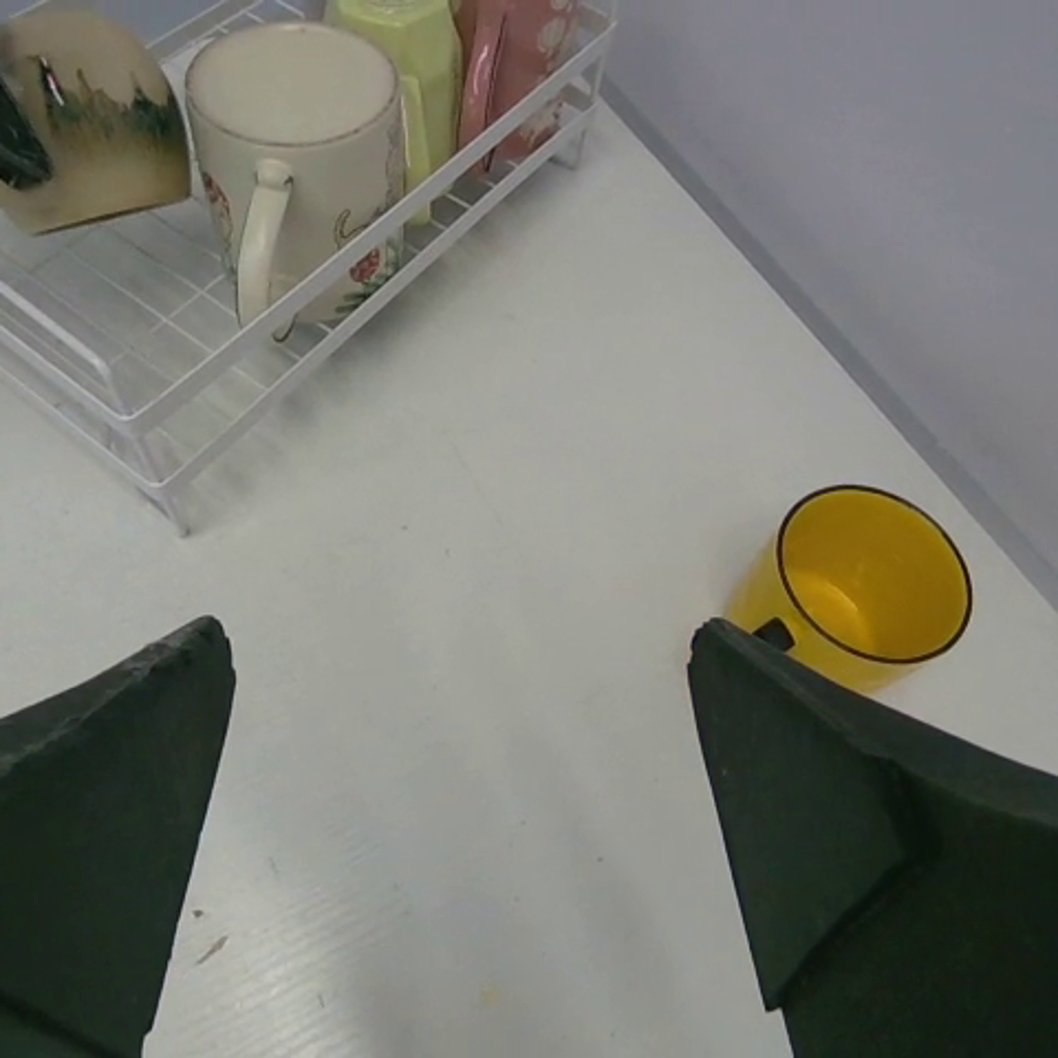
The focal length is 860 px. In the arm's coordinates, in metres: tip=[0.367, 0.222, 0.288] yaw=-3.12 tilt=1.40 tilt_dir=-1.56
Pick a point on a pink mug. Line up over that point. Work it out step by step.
Pink mug: pixel (514, 38)
Going straight down, the gripper lands at: (422, 872)
Offset right in the image ~ 0.034 m
Offset up in the image ~ 0.423 m
Image right, in the arm's axes = (cos(yaw), sin(yaw)) = (cos(-3.12), sin(-3.12)) = (-1.000, -0.022)
Image up, in the arm's axes = (-sin(yaw), cos(yaw)) = (0.022, -1.000)
Move = offset right * image right + offset up * image up = 0.034 * (-1.000, -0.022) + 0.423 * (0.022, -1.000) = (-0.025, -0.424) m
New position = tip + move = (0.367, 0.222) + (-0.025, -0.424) = (0.342, -0.202) m
Length of the move = sqrt((-0.025)**2 + (-0.424)**2) = 0.425 m
Already lined up (within 0.02 m)? 0.425 >= 0.02, so no
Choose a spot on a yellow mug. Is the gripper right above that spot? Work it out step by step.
Yellow mug: pixel (860, 585)
Going straight down, the gripper lands at: (422, 872)
Offset right in the image ~ 0.219 m
Offset up in the image ~ 0.137 m
Image right, in the arm's axes = (cos(yaw), sin(yaw)) = (cos(-3.12), sin(-3.12)) = (-1.000, -0.022)
Image up, in the arm's axes = (-sin(yaw), cos(yaw)) = (0.022, -1.000)
Move = offset right * image right + offset up * image up = 0.219 * (-1.000, -0.022) + 0.137 * (0.022, -1.000) = (-0.216, -0.142) m
New position = tip + move = (0.367, 0.222) + (-0.216, -0.142) = (0.151, 0.080) m
Length of the move = sqrt((-0.216)**2 + (-0.142)**2) = 0.258 m
Lined up (within 0.02 m)? 0.258 >= 0.02, so no
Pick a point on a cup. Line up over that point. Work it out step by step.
Cup: pixel (294, 100)
Going straight down, the gripper lands at: (422, 872)
Offset right in the image ~ -0.075 m
Offset up in the image ~ 0.314 m
Image right, in the arm's axes = (cos(yaw), sin(yaw)) = (cos(-3.12), sin(-3.12)) = (-1.000, -0.022)
Image up, in the arm's axes = (-sin(yaw), cos(yaw)) = (0.022, -1.000)
Move = offset right * image right + offset up * image up = -0.075 * (-1.000, -0.022) + 0.314 * (0.022, -1.000) = (0.082, -0.312) m
New position = tip + move = (0.367, 0.222) + (0.082, -0.312) = (0.449, -0.090) m
Length of the move = sqrt(0.082**2 + (-0.312)**2) = 0.323 m
Already lined up (within 0.02 m)? 0.323 >= 0.02, so no
